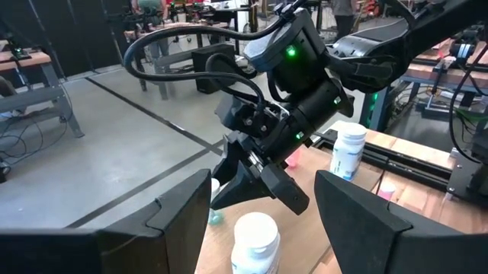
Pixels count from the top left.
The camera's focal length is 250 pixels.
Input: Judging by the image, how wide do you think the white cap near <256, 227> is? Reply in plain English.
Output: Something like 3.9 cm.
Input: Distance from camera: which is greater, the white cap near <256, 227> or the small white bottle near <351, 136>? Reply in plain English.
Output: The small white bottle.
